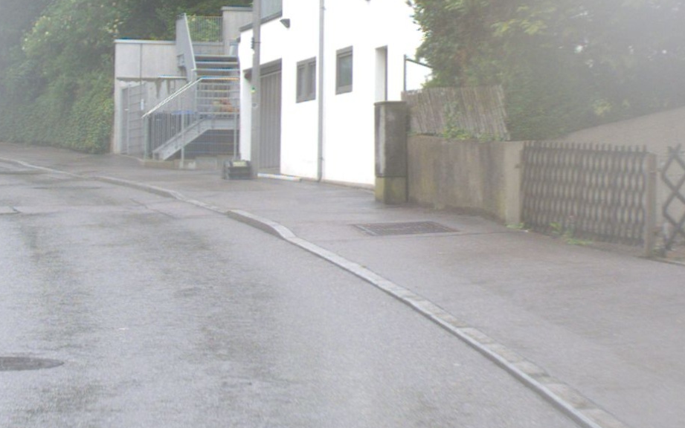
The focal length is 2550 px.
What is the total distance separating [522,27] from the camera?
2685cm

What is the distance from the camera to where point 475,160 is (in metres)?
30.2

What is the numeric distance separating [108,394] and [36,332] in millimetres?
3636

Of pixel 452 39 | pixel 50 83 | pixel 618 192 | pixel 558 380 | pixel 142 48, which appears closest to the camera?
pixel 558 380

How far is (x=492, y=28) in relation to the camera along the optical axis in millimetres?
29849

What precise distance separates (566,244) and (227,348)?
962cm

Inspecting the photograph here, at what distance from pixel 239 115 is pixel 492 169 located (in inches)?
1233

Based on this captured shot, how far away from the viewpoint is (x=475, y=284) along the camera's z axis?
788 inches

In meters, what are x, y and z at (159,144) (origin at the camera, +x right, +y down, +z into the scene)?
(-4.35, -1.64, 60.61)

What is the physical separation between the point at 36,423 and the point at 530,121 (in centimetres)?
1590

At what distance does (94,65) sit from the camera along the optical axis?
67633mm

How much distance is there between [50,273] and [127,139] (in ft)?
136

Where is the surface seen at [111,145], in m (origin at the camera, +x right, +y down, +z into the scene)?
(-5.85, -1.73, 64.43)

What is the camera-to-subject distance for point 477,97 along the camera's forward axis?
30.3 meters

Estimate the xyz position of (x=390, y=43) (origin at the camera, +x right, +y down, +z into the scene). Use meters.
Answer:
(0.74, -2.62, 39.33)

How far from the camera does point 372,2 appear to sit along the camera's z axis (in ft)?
133

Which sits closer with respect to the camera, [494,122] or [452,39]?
[494,122]

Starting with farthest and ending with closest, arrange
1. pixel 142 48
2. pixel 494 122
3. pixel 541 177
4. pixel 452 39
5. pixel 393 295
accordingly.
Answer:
pixel 142 48
pixel 452 39
pixel 494 122
pixel 541 177
pixel 393 295

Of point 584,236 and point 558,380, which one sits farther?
point 584,236

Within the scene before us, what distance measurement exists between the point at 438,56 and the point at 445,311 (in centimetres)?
1928

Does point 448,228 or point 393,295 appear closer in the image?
point 393,295

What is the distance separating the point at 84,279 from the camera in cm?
2142

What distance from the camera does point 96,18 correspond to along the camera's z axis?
63.6 meters
